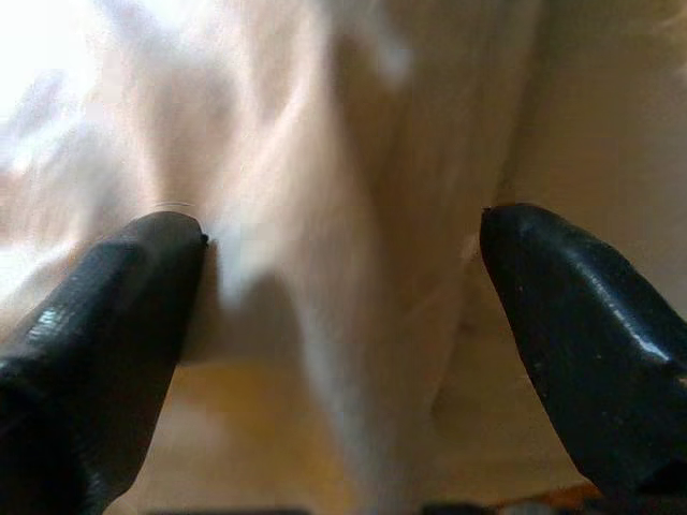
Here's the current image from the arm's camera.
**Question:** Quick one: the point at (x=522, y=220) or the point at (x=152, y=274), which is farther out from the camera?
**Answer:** point at (x=522, y=220)

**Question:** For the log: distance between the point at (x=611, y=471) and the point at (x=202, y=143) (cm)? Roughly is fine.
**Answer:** 10

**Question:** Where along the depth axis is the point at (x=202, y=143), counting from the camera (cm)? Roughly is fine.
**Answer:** 10

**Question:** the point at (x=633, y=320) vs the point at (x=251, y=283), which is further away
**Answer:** point at (x=251, y=283)

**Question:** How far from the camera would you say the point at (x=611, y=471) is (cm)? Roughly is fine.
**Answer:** 6

